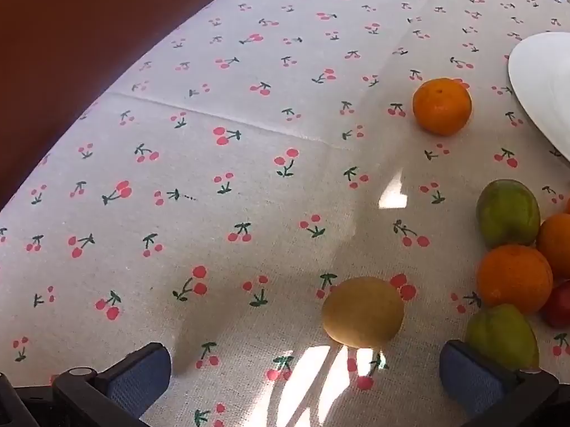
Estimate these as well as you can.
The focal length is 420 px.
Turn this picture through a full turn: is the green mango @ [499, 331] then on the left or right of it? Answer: right
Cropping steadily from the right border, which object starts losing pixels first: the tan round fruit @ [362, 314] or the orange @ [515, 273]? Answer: the orange
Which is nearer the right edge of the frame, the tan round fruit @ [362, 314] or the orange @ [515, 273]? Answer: the orange
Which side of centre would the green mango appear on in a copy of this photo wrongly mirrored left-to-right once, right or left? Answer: left
